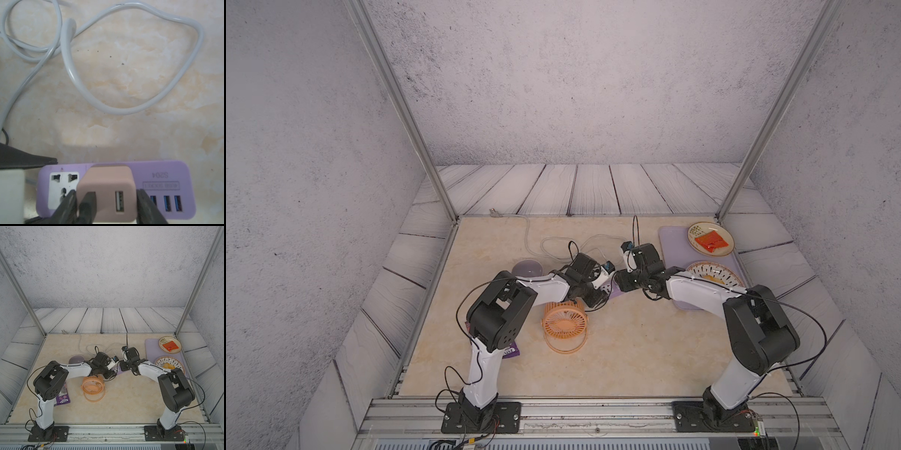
### Up or down in the image to point at the plug near 109,178? Return JSON.
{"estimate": "up"}

